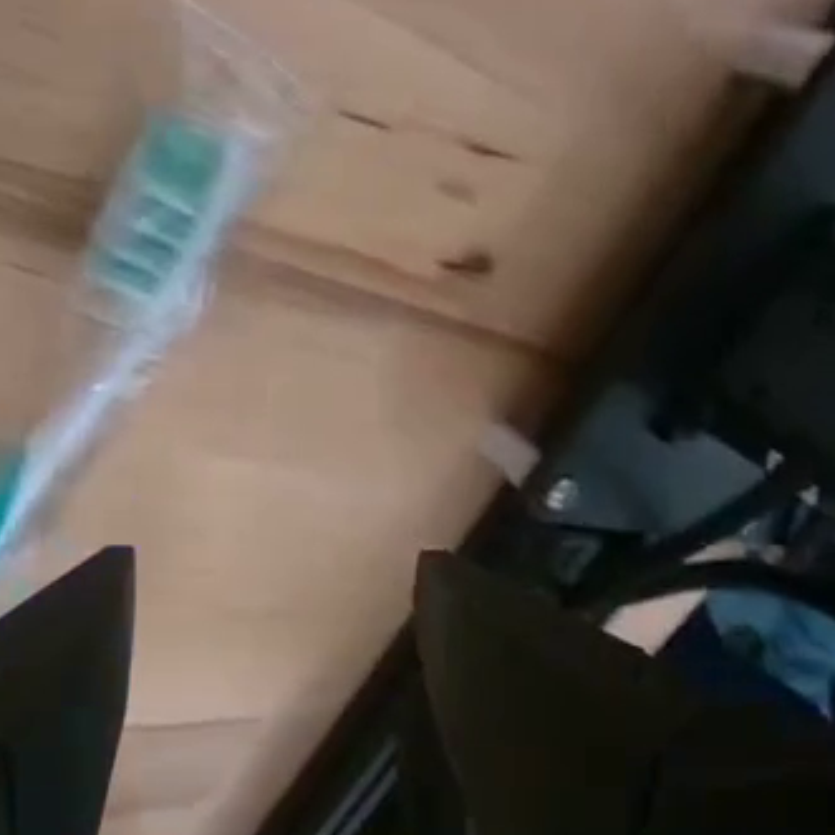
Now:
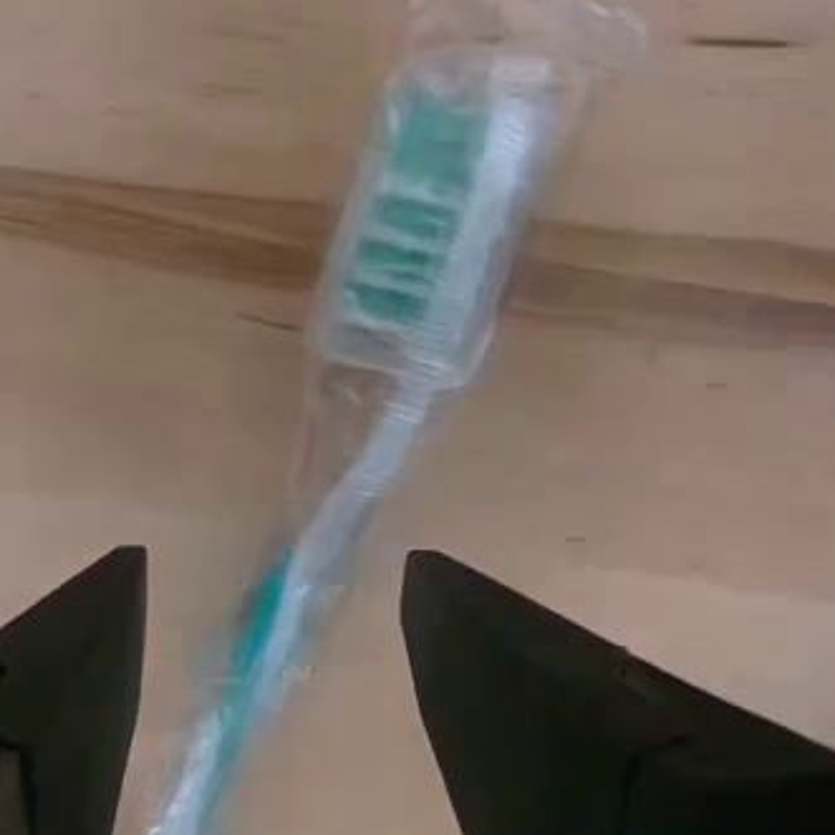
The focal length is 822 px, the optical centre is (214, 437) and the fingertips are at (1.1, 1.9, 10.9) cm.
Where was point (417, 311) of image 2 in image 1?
[158, 287]
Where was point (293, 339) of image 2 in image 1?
[43, 285]
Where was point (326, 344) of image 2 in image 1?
[82, 299]
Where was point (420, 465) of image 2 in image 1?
[141, 397]
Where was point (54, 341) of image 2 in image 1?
out of view
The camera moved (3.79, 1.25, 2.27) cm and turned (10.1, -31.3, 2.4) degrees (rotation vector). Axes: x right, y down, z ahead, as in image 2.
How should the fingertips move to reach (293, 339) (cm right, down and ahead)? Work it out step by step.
Same point in image 1: (43, 285)
Lens distortion: small
Corrected for the turn = (43, 285) rotated by (-10.1, 31.3, -2.4) degrees = (503, 430)
Shift in x = 503 − 293 = 210 px
Pixels from centre = 503 − 214 = 289 px
Depth = (focal length × move right − pixels from centre × move ahead) / shift = (822 × 3.79 − 289 × 2.27) / 210 = (3115.38 − 656.03) / 210 = 2459.35 / 210 = 11.7 cm
Right of the camera = (x − centre x) × depth / focal length = (293 − 214) × 11.7 / 822 = 1.1 cm
Down from the camera = (y − centre y) × depth / focal length = (339 − 437) × 11.7 / 822 = -1.4 cm
Offset = (right, down, depth) − fingertips = (1.1, -1.4, 11.7) − (1.1, 1.9, 10.9) = (0.0, -3.3, 0.8) cm
Is that point where the fingertips would close? no
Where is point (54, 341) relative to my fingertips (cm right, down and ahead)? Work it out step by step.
Same point in image 1: out of view, so can't triangulate
Depth by eye ≈ 12.0 cm
Right of the camera = (x − centre x) × depth / focal length = (54 − 214) × 12.0 / 822 = -2.3 cm
Down from the camera = (y − centre y) × depth / focal length = (341 − 437) × 12.0 / 822 = -1.4 cm
Offset = (right, down, depth) − fingertips = (-2.3, -1.4, 12.0) − (1.1, 1.9, 10.9) = (-3.4, -3.3, 1.1) cm
Is that point where the fingertips would close? no
